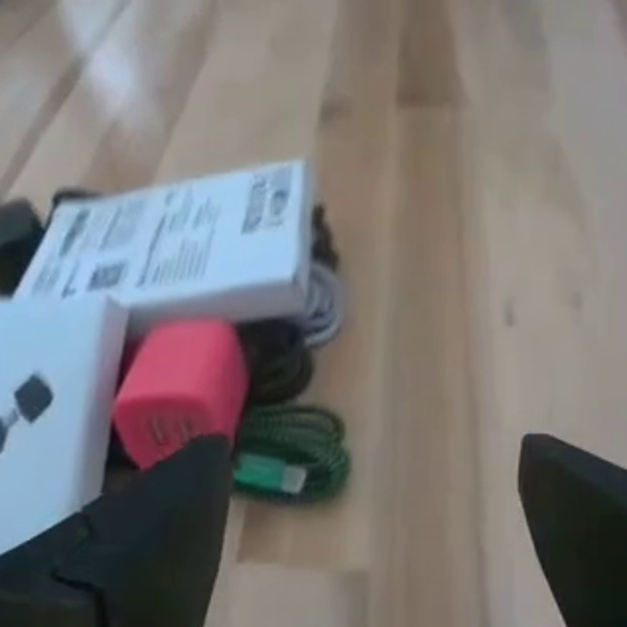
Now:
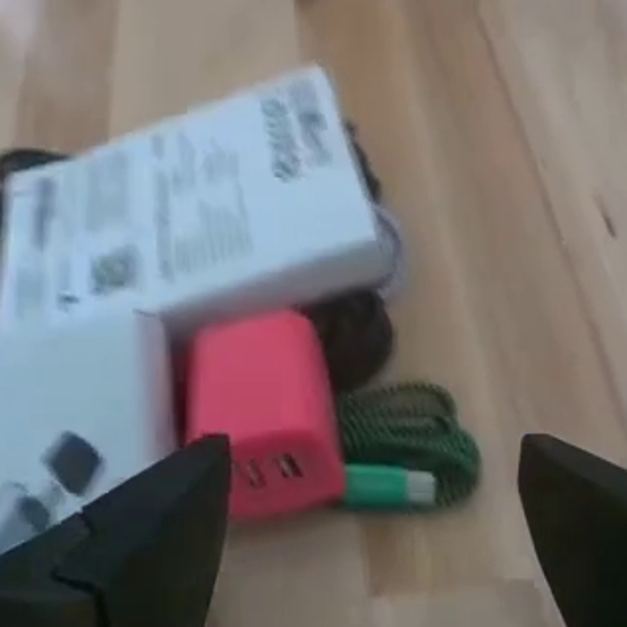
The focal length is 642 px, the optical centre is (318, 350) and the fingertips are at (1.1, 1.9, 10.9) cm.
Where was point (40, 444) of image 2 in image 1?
[13, 380]
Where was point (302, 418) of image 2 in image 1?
[200, 389]
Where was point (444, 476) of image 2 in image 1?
[318, 480]
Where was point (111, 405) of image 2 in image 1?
[71, 361]
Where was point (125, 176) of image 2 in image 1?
[139, 214]
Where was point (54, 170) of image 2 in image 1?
[91, 204]
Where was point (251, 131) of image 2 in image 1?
[237, 197]
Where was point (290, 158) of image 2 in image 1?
[255, 219]
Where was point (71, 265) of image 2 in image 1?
[80, 269]
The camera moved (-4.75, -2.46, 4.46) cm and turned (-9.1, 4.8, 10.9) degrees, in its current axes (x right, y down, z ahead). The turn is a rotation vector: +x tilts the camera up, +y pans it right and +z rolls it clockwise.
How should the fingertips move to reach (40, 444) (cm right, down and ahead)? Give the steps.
Same point in image 1: (13, 380)
Lens distortion: small
Without the rotation = (13, 380) rotated by (9.1, -4.8, -10.9) degrees = (-53, 342)
Disparity in y = 342 - 444 = -102 px
Pixels from centre = 342 - 350 = -8 px
Depth = (focal length * move down - pixels from centre * move ahead) / disparity = (642 * (-2.46) - (-8) * 4.46) / (-102) = (-1579.32 - (-35.68)) / (-102) = -1543.64 / (-102) = 15.1 cm
Right of the camera = (x - centre x) * depth / focal length = (40 - 318) * 15.1 / 642 = -6.5 cm
Down from the camera = (y - centre y) * depth / focal length = (444 - 350) * 15.1 / 642 = 2.2 cm
From the fingertips = (right, down, depth) - fingertips = (-6.5, 2.2, 15.1) - (1.1, 1.9, 10.9) = (-7.6, 0.3, 4.2) cm
If I closed now, would that point be between the fingertips? no
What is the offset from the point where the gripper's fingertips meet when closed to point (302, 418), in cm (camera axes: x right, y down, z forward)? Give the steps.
Same point in image 1: (200, 389)
Lens distortion: small
Without the rotation = (200, 389) rotated by (9.1, -4.8, -10.9) degrees = (144, 314)
Disparity in x = 144 - 302 = -158 px
Pixels from centre = 144 - 318 = -174 px
Depth = (focal length * move right - pixels from centre * move ahead) / disparity = (642 * (-4.75) - (-174) * 4.46) / (-158) = (-3049.5 - (-776.04)) / (-158) = -2273.46 / (-158) = 14.4 cm
Right of the camera = (x - centre x) * depth / focal length = (302 - 318) * 14.4 / 642 = -0.4 cm
Down from the camera = (y - centre y) * depth / focal length = (418 - 350) * 14.4 / 642 = 1.5 cm
From the fingertips = (right, down, depth) - fingertips = (-0.4, 1.5, 14.4) - (1.1, 1.9, 10.9) = (-1.5, -0.4, 3.5) cm
If I closed now, would that point be between the fingertips? no
